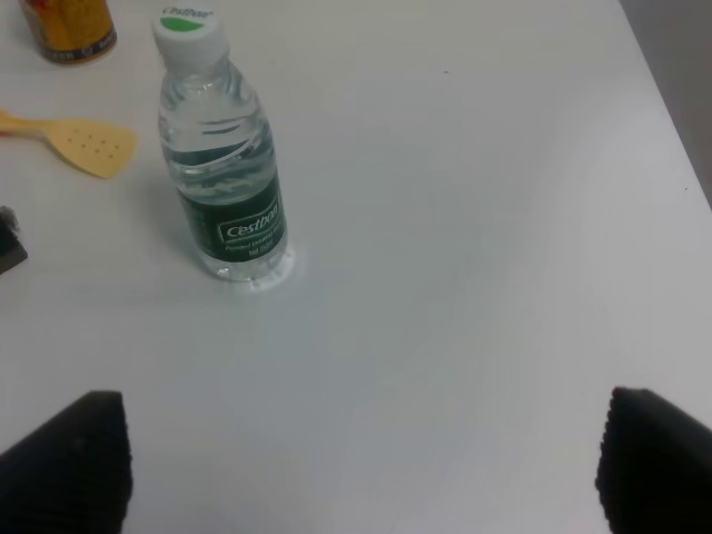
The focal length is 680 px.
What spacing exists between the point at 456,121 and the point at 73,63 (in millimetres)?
322

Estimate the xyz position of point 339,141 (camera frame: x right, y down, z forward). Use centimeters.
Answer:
(-1.4, -9.8, 52.4)

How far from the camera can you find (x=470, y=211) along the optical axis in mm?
484

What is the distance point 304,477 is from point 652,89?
42.2cm

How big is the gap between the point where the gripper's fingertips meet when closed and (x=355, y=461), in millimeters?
268

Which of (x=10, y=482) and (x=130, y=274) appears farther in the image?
(x=130, y=274)

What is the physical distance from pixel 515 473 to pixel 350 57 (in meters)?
0.374

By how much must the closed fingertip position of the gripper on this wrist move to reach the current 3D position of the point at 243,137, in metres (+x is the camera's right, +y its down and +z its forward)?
(-0.063, -0.099, 0.239)

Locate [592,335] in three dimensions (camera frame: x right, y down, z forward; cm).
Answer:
(14.6, 4.2, 42.5)

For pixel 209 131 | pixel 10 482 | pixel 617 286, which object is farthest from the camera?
pixel 617 286

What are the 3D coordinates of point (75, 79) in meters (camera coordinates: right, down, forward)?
(-0.233, -0.156, 0.564)

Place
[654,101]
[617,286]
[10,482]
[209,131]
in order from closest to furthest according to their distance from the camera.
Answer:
[10,482] → [209,131] → [617,286] → [654,101]

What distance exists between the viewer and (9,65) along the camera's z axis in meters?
0.574

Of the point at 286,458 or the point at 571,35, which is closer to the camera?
the point at 286,458

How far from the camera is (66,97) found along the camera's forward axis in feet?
1.808

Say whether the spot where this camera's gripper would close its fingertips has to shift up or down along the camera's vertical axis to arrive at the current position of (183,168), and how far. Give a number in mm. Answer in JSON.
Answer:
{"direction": "up", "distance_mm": 83}

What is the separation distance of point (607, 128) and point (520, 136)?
0.070 metres

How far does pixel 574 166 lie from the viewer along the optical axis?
511mm

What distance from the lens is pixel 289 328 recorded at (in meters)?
0.426

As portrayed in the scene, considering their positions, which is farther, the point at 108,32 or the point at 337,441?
the point at 108,32

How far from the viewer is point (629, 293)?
17.47 inches

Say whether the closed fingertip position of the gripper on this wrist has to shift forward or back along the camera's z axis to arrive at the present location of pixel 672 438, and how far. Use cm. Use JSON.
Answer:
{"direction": "back", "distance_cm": 2.2}

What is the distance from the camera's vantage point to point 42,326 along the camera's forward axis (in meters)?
0.426

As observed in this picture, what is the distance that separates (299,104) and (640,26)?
0.422 meters

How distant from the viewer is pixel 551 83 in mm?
566

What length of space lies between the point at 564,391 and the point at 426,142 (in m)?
0.219

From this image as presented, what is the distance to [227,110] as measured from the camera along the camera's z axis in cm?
34.6
